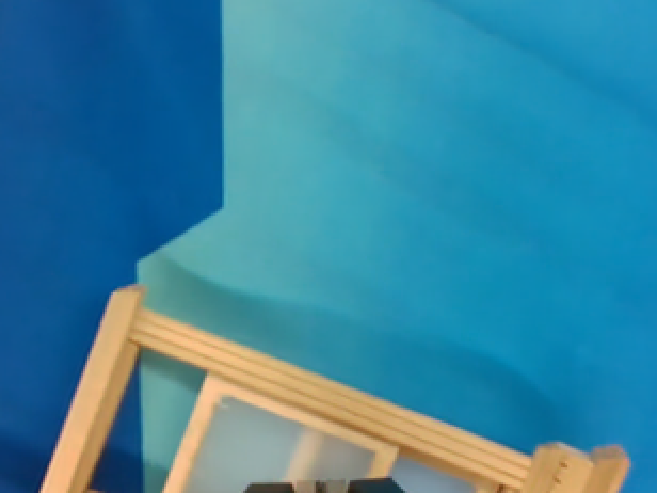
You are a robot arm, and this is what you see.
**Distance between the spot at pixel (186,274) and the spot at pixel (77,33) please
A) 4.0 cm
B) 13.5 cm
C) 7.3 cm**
C)

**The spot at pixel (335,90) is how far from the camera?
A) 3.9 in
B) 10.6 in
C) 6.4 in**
B)

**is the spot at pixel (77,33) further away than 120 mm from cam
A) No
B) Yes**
B)

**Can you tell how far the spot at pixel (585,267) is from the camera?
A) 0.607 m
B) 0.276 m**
B)

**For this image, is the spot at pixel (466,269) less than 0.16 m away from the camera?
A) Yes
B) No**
B)

